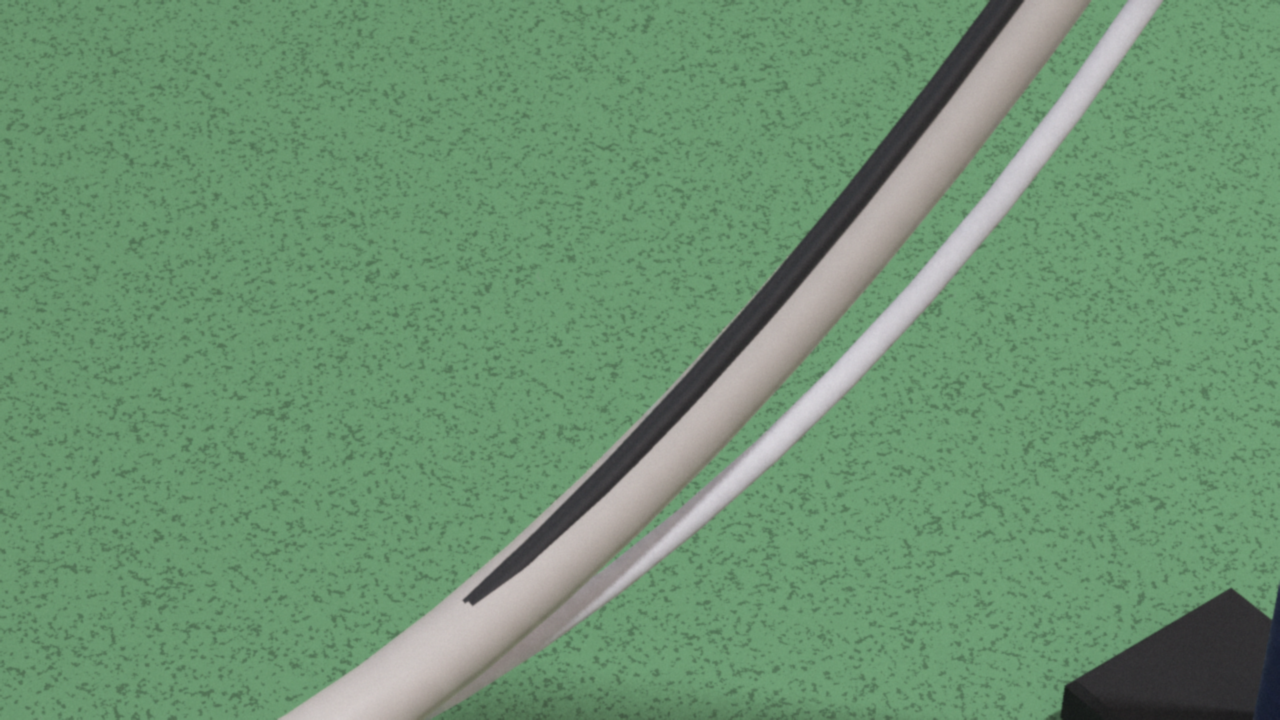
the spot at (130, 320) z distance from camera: 95.0 centimeters
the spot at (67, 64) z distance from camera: 103.7 centimeters
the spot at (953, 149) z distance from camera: 59.4 centimeters
